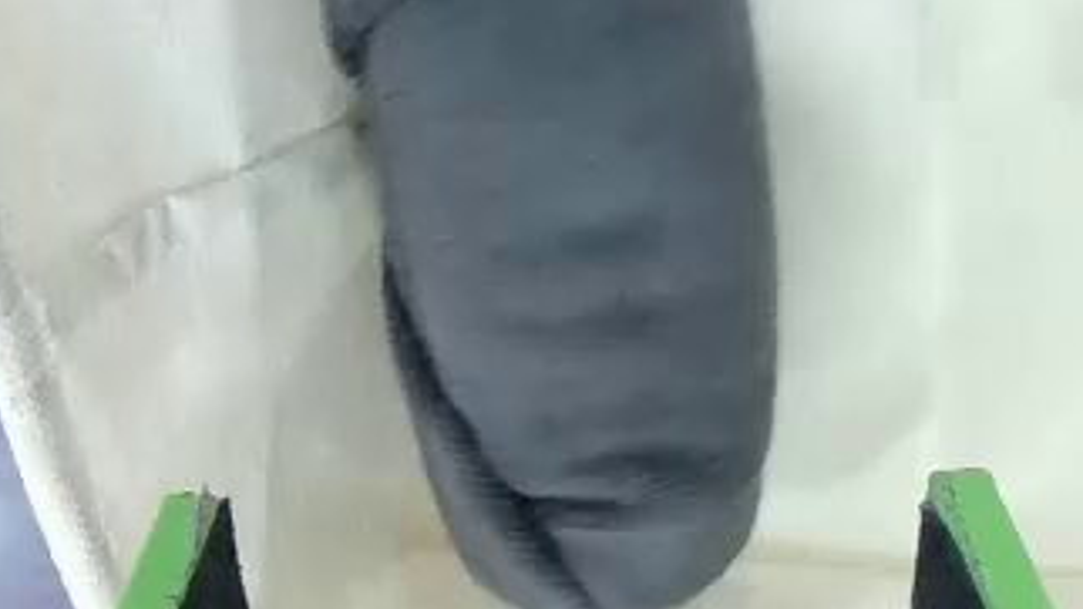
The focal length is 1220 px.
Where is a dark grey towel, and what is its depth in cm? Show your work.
Position in the image: (553, 190)
Edge pixels: (364, 126), (760, 99)
Size in the image = √((760 − 364)² + (126 − 99)²) = 397 px
Physical size ≈ 7.5 cm
Depth = focal length × physical size / size in the image = 1220 × 7.5 / 397 = 23.0 cm
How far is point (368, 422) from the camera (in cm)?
29.7
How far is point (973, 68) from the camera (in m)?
0.25
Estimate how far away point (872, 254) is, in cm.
27.7
